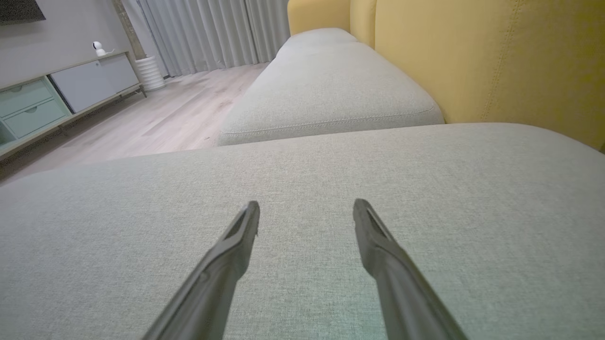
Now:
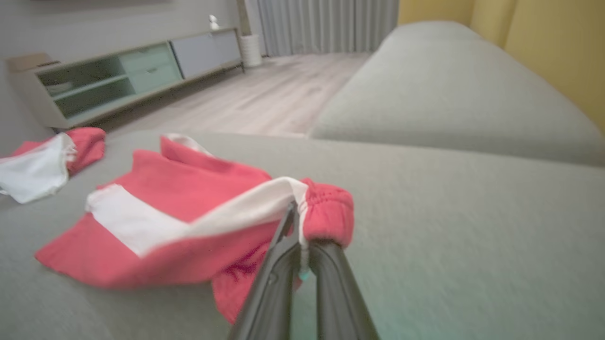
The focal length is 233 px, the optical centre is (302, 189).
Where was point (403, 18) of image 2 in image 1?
[294, 29]
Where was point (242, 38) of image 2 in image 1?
[136, 62]
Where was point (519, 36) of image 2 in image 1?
[381, 36]
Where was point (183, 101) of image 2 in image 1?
[77, 138]
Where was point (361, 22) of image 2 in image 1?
[258, 35]
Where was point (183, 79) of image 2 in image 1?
[73, 114]
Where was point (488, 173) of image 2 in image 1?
[341, 144]
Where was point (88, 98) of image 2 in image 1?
out of view
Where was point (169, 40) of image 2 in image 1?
[48, 74]
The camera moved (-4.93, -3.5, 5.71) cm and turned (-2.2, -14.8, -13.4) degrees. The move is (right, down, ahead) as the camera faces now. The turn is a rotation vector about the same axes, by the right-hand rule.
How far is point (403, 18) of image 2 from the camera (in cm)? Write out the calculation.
Same point in image 1: (294, 29)
Lens distortion: small
Corrected for the turn = (294, 29) rotated by (2.2, 14.8, 13.4) degrees = (397, 18)
Parallax in x = 397 - 403 = -6 px, too small to triangulate
Depth by eye ≈ 215.6 cm
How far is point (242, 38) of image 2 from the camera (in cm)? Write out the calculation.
Same point in image 1: (136, 62)
Lens distortion: small
Corrected for the turn = (136, 62) rotated by (2.2, 14.8, 13.4) degrees = (241, 41)
Parallax in y = 41 - 38 = 3 px, too small to triangulate
Depth by eye ≈ 282.4 cm
